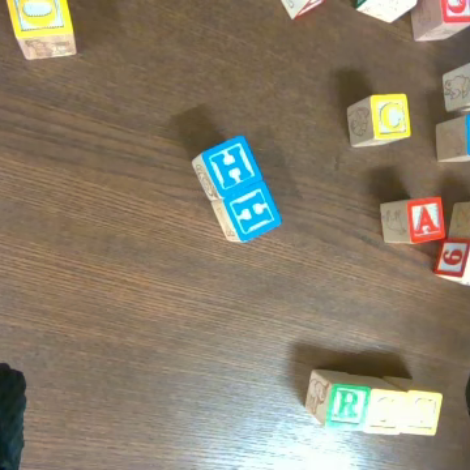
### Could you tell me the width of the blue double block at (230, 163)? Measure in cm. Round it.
roughly 3cm

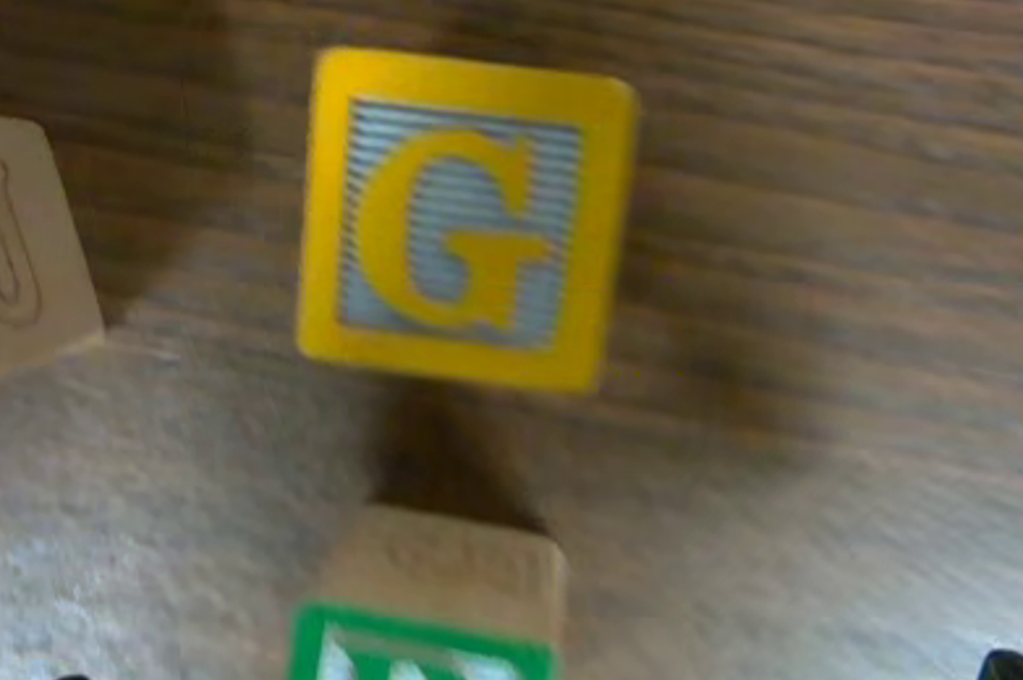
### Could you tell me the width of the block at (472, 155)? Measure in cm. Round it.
roughly 3cm

